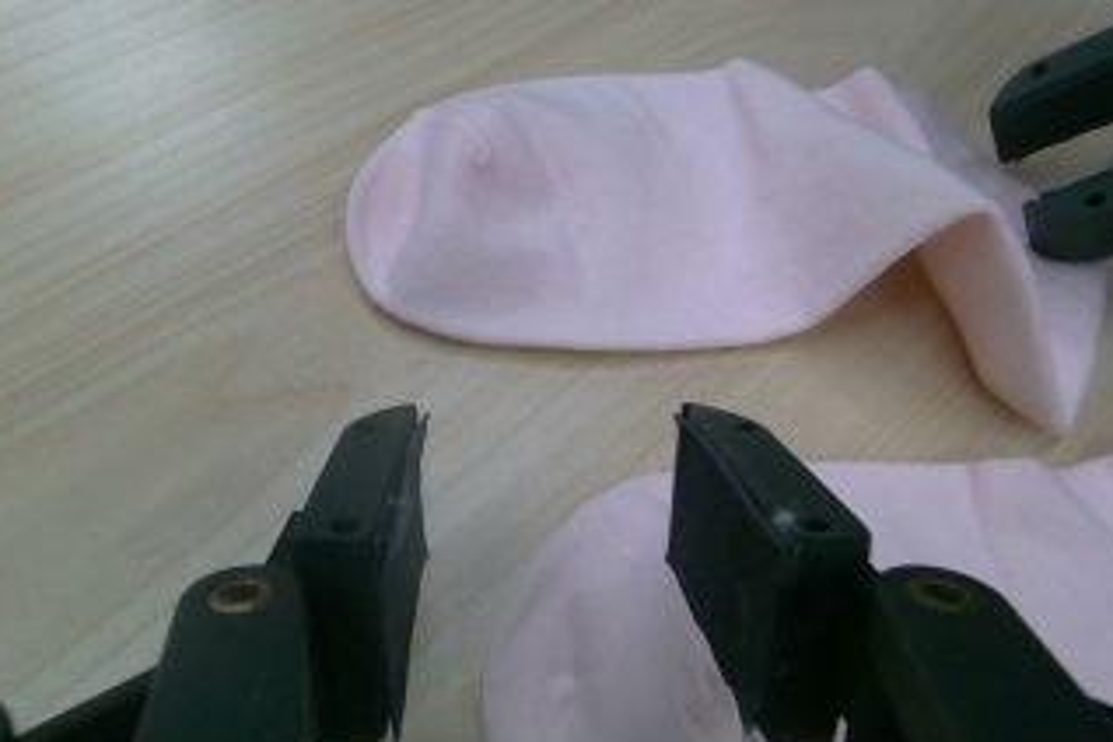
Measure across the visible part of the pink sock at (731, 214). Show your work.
Physical size ≈ 17.3 cm
Opposite edges: (373, 160), (1100, 271)
Size in pixels = √((1100 - 373)² + (271 - 160)²) = 735 px
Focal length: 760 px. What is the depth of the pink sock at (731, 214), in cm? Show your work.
Depth = focal length · physical size / size in pixels = 760 · 17.3 / 735 = 17.9 cm
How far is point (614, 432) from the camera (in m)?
0.149
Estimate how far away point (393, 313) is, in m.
0.154
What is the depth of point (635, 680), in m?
0.128
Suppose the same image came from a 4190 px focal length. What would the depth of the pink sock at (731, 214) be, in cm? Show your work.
Depth = focal length · physical size / size in pixels = 4190 · 17.3 / 735 = 98.6 cm
